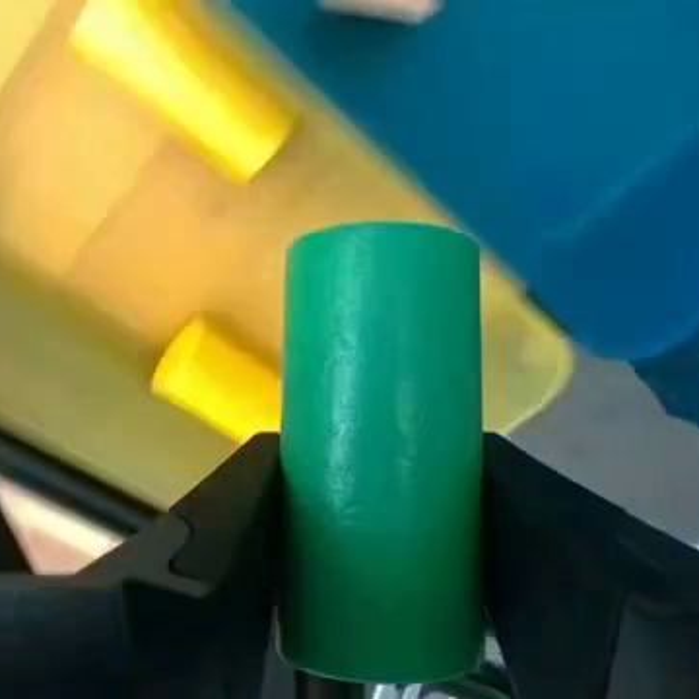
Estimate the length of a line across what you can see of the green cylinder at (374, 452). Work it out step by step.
Physical size ~ 2.8 cm
Opposite edges: (280, 453), (482, 451)
Apparent size = sqrt((482 - 280)**2 + (453 - 451)**2) = 202 px
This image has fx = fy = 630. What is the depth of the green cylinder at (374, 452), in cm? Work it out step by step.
Depth = focal length * physical size / apparent size = 630 * 2.8 / 202 = 8.7 cm
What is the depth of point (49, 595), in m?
0.04
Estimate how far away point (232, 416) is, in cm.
23.7
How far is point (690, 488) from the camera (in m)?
1.63
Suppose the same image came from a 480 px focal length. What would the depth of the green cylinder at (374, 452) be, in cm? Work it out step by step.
Depth = focal length * physical size / apparent size = 480 * 2.8 / 202 = 6.7 cm
